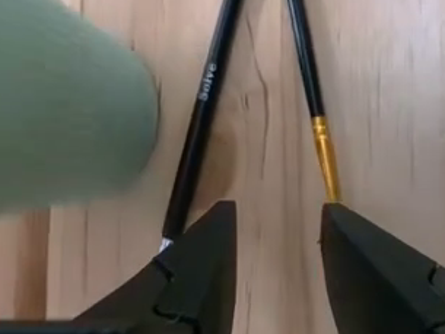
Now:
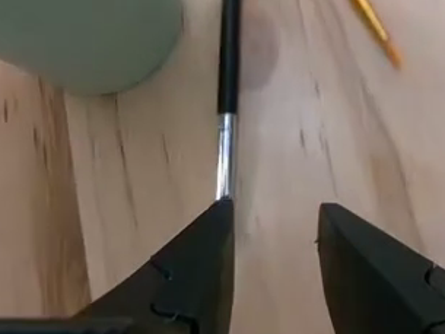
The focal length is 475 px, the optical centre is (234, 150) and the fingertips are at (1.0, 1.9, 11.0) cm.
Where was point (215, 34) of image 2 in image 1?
[179, 149]
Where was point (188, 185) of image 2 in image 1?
[132, 260]
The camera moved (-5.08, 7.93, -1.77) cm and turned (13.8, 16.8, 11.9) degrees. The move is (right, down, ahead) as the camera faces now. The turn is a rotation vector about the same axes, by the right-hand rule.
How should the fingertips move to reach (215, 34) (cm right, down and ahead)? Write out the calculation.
Same point in image 1: (179, 149)
Lens distortion: small
With the camera's turn undone = (179, 149) rotated by (-13.8, -16.8, -11.9) degrees = (38, 299)
Shift in y = 299 - 34 = 265 px
Pixels from centre = 299 - 150 = 149 px
Depth = (focal length × move down - pixels from centre × move ahead) / shift = (475 × 7.93 - 149 × (-1.77)) / 265 = (3766.75 - (-263.73)) / 265 = 4030.48 / 265 = 15.2 cm
Right of the camera = (x - centre x) × depth / focal length = (215 - 234) × 15.2 / 475 = -0.6 cm
Down from the camera = (y - centre y) × depth / focal length = (34 - 150) × 15.2 / 475 = -3.7 cm
From the fingertips = (right, down, depth) - fingertips = (-0.6, -3.7, 15.2) - (1.0, 1.9, 11.0) = (-1.6, -5.6, 4.2) cm
Would closing now pinch that exact spot? no
